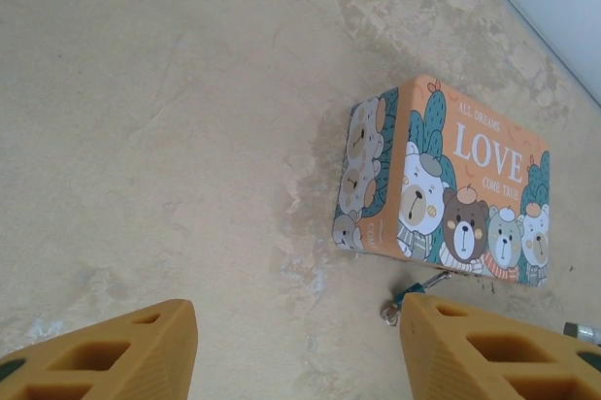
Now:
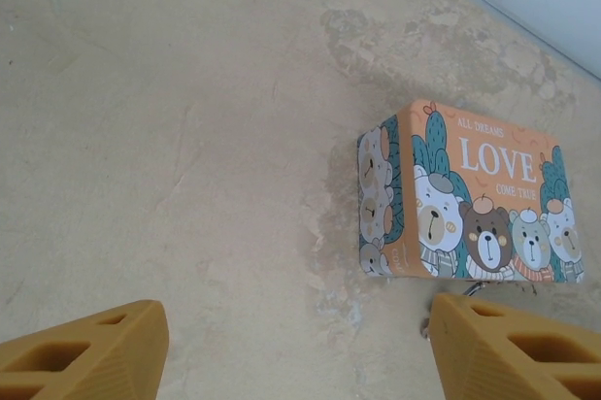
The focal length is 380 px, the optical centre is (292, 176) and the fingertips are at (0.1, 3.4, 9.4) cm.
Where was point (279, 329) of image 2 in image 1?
[238, 285]
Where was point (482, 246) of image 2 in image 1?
[458, 235]
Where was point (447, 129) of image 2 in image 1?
[446, 111]
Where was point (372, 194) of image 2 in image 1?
[357, 165]
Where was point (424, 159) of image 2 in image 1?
[419, 137]
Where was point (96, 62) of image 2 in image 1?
out of view
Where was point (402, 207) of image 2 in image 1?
[387, 183]
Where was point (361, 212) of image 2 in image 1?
[343, 182]
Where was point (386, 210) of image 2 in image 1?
[370, 183]
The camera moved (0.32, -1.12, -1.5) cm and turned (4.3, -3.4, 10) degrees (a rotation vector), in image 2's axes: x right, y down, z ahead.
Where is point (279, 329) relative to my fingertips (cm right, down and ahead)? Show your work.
Match in image 1: (238, 285)
Lens distortion: small
With the camera's turn undone = (238, 285) rotated by (-4.3, 3.4, -10) degrees = (282, 322)
Shift in y = 322 - 329 = -7 px, too small to triangulate
Depth ≈ 26.7 cm
Right of the camera ≈ -0.9 cm
Down from the camera ≈ 10.9 cm
Offset = (right, down, depth) - fingertips = (-0.9, 10.9, 26.7) - (0.1, 3.4, 9.4) = (-1.0, 7.5, 17.3) cm
Between the fingers? no
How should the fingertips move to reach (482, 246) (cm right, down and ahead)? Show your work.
Match in image 1: (458, 235)
Lens distortion: small
With the camera's turn undone = (458, 235) rotated by (-4.3, 3.4, -10) degrees = (498, 233)
Shift in x = 498 - 482 = 16 px
Pixels from centre = 498 - 292 = 206 px
Depth = (focal length × move right - pixels from centre × move ahead) / shift = (380 × 0.32 - 206 × (-1.5)) / 16 = (121.6 - (-309)) / 16 = 430.6 / 16 = 26.9 cm
Right of the camera ≈ 13.6 cm
Down from the camera ≈ 5.0 cm
Offset = (right, down, depth) - fingertips = (13.6, 5.0, 26.9) - (0.1, 3.4, 9.4) = (13.5, 1.6, 17.5) cm
Between the fingers? no
